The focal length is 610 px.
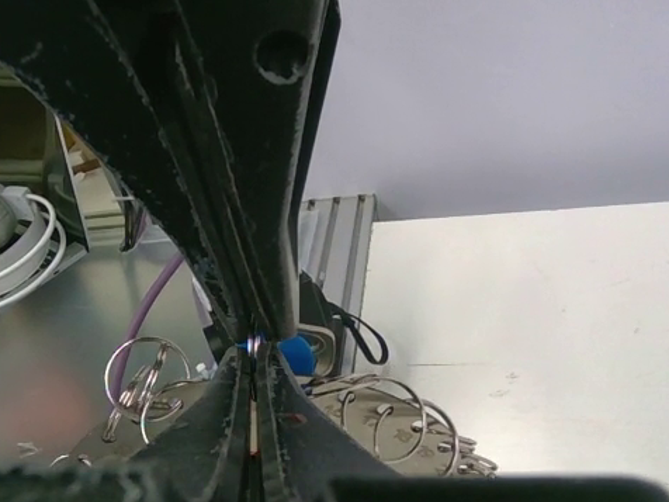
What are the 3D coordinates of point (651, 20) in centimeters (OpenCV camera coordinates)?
(28.2, -20.6, 59.4)

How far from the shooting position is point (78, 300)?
2.126 feet

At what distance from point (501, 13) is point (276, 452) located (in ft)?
1.98

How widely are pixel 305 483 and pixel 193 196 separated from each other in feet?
0.17

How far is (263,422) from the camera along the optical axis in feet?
0.31

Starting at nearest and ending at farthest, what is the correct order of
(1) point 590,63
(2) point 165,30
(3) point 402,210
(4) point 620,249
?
(2) point 165,30 → (4) point 620,249 → (1) point 590,63 → (3) point 402,210

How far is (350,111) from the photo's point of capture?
68.4cm

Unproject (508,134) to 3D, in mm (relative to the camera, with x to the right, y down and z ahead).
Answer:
(181, -123, 679)

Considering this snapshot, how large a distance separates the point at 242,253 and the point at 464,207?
0.65 m

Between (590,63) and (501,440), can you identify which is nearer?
(501,440)

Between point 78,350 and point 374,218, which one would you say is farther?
point 374,218

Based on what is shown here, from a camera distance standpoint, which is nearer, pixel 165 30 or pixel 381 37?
pixel 165 30

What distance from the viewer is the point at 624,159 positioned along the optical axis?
680 millimetres

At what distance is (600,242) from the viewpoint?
584mm

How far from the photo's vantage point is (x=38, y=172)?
732mm

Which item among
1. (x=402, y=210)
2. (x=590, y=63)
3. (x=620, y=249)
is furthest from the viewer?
(x=402, y=210)

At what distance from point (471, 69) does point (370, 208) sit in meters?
0.18

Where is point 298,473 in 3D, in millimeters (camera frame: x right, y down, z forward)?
(-5, 28, 74)

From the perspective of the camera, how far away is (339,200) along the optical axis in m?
0.73

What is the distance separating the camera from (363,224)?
673mm

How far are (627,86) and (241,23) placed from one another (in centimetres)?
64.4

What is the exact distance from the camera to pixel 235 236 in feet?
0.36

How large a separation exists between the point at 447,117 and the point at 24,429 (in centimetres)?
52.7
